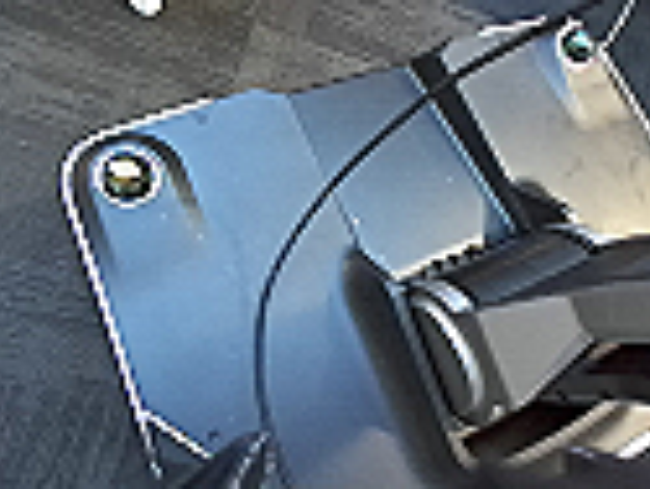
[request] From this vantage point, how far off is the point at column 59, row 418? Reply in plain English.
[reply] The camera is separated from the point at column 59, row 418 by 58.3 centimetres.
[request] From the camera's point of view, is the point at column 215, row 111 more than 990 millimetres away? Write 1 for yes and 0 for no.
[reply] 0
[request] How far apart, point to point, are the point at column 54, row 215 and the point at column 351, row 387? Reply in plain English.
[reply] The point at column 351, row 387 lies at a distance from the point at column 54, row 215 of about 46.6 centimetres.
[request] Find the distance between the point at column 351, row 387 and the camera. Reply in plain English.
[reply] The point at column 351, row 387 appears at a camera distance of 40.1 centimetres.
